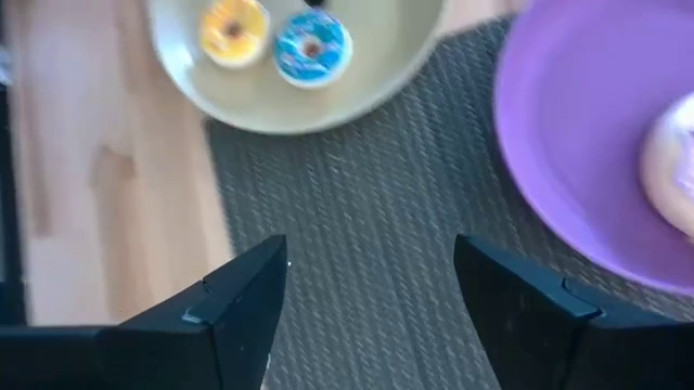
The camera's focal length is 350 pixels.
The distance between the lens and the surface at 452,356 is 205 mm.
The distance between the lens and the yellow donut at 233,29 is 232 mm.
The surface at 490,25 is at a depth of 227 mm.
